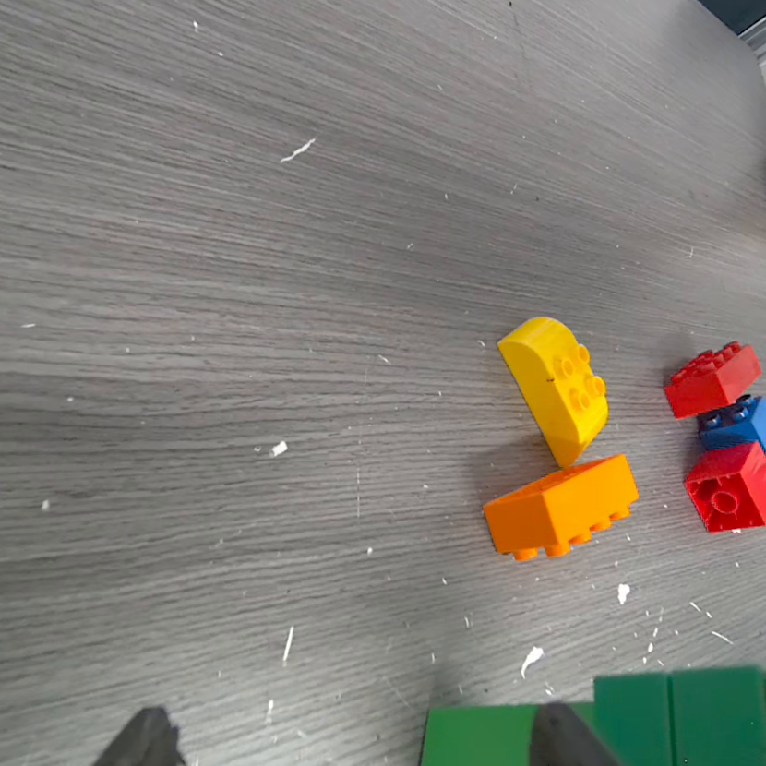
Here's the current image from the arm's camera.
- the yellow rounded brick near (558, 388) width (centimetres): 3.4
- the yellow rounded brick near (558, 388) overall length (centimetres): 5.9
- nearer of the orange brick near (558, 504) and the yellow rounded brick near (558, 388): orange brick
